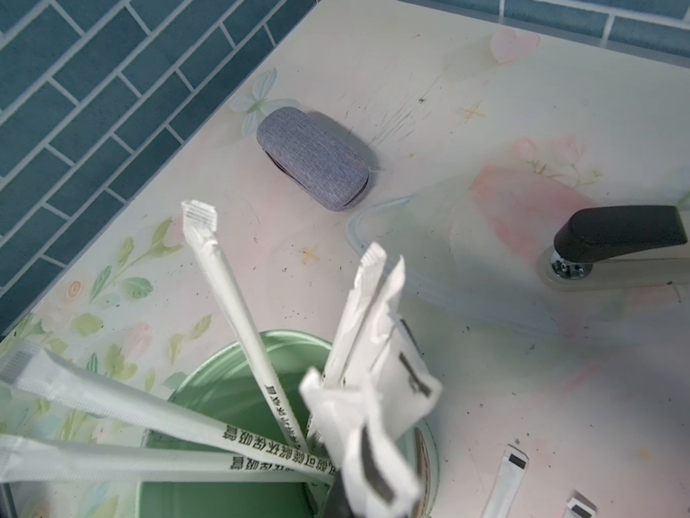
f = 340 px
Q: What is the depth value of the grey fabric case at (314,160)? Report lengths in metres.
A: approx. 0.36 m
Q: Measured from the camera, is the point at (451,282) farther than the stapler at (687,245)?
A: yes
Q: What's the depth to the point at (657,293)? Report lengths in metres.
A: approx. 0.24 m
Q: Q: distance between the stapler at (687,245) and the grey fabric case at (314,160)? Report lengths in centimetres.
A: approx. 30 cm
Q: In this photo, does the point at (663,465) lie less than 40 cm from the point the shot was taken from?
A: yes
